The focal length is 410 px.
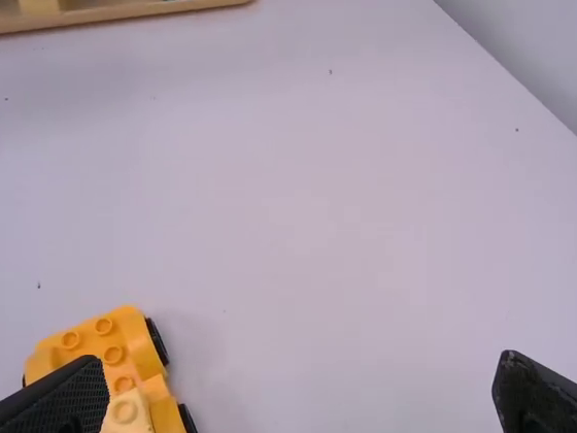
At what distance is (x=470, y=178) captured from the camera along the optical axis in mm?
315

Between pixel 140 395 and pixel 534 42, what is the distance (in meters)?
0.460

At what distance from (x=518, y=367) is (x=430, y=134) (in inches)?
11.24

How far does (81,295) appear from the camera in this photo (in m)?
0.233

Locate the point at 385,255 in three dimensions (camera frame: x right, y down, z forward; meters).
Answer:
(0.065, 0.026, 0.268)

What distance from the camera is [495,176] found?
320 millimetres

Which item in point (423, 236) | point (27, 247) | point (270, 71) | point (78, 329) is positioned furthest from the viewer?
point (270, 71)

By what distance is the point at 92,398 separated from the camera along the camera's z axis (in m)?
0.089

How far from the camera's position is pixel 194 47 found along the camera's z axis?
37.3 cm

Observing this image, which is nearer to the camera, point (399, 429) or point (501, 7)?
point (399, 429)

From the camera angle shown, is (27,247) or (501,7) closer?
(27,247)

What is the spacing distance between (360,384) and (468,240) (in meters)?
0.131

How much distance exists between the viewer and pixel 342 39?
404 millimetres

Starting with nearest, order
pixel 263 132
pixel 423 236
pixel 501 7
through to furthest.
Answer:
pixel 423 236 → pixel 263 132 → pixel 501 7

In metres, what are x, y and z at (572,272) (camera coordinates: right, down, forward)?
(0.198, 0.039, 0.275)

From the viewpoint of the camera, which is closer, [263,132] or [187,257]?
[187,257]

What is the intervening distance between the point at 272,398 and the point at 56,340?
113 mm

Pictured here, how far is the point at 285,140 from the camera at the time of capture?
31.8cm

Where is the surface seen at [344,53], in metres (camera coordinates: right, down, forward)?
(0.054, -0.158, 0.392)

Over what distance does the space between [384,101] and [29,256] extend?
295 mm

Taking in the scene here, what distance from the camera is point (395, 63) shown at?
0.392 meters

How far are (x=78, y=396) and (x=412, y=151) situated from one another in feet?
0.974

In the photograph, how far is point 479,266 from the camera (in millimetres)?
271
